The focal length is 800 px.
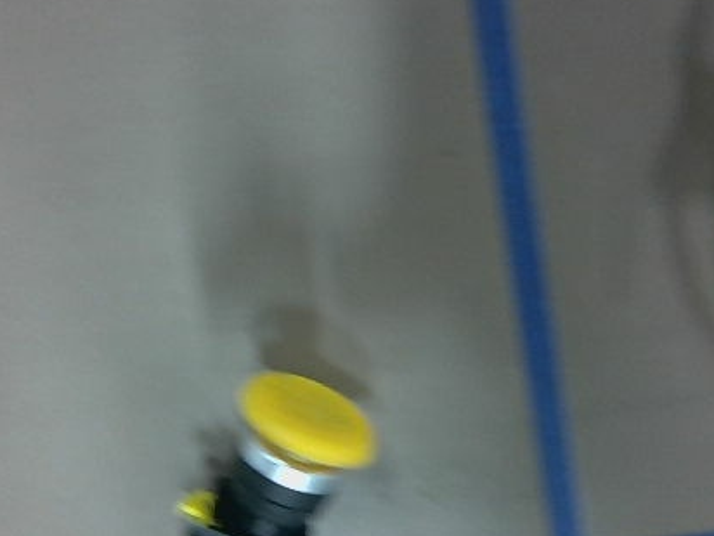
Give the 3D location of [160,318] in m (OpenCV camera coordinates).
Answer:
(-0.060, 0.015, 0.246)

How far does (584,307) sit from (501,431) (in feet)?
0.153

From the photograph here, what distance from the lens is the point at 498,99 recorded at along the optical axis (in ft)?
0.761

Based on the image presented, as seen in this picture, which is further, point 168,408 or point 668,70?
point 168,408

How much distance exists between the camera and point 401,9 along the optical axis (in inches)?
8.98

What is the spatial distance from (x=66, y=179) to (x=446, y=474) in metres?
0.147

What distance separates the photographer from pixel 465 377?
0.248m

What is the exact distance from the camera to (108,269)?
0.243 meters

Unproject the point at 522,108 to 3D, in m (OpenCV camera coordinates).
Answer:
(0.047, -0.045, 0.232)

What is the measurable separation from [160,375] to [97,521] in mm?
55

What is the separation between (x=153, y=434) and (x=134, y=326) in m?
0.036

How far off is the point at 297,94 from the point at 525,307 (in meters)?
0.092

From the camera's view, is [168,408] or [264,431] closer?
[264,431]

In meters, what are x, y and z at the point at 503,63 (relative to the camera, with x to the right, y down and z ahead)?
(0.041, -0.057, 0.230)

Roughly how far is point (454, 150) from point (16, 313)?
0.461 ft

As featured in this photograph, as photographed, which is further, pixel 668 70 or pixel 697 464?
pixel 697 464

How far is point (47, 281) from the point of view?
0.802ft

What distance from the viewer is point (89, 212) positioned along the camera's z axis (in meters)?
0.240

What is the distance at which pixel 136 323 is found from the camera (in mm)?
247

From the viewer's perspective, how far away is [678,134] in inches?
9.13

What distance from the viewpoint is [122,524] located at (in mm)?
260
